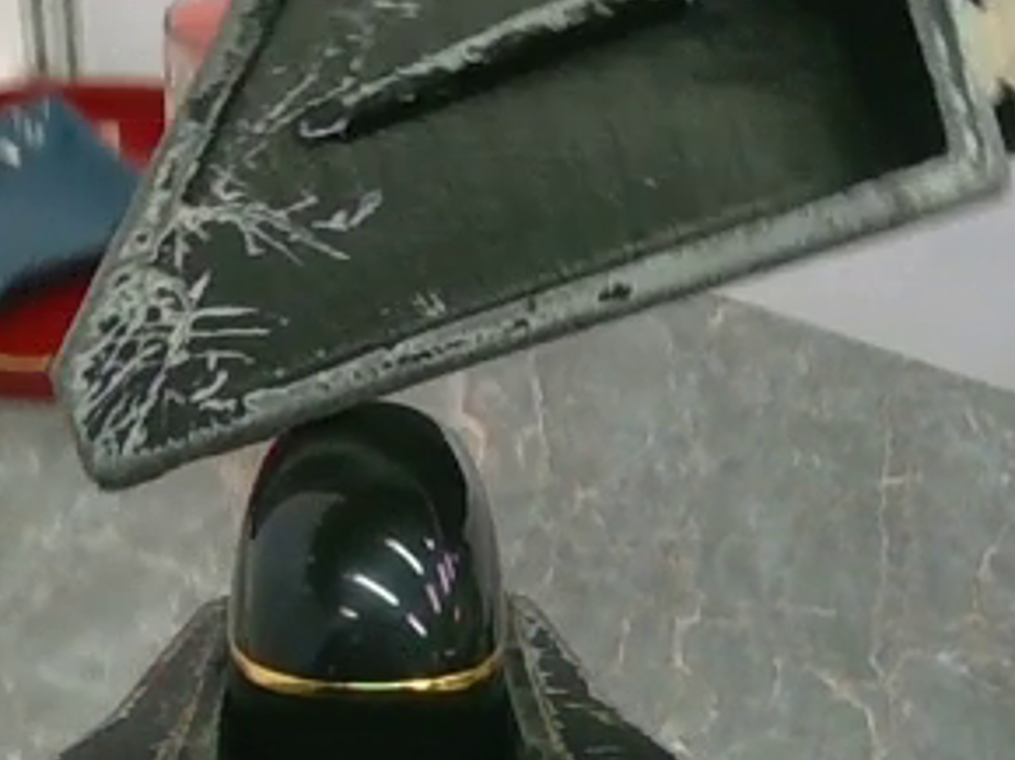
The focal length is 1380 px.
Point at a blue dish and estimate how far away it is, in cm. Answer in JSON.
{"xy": [8, 201], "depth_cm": 70.6}
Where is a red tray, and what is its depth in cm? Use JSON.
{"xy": [1, 351], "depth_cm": 63.3}
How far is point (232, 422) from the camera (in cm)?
12.1
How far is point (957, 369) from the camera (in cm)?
73.3
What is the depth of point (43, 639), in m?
0.507
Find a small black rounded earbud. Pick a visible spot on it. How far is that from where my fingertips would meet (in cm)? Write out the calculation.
Where the fingertips would meet: pixel (375, 631), depth ≈ 14.9 cm
Small black rounded earbud: pixel (365, 702), depth ≈ 11.1 cm
Forward = object depth - fingertip depth = 11.1 - 14.9 = -3.8 cm
Right of the fingertips ≈ 0.0 cm
Down from the fingertips ≈ 0.1 cm
Total distance = sqrt(forward^2 + right^2 + down^2) = sqrt((-3.8)^2 + 0.0^2 + 0.1^2) = 3.8 cm
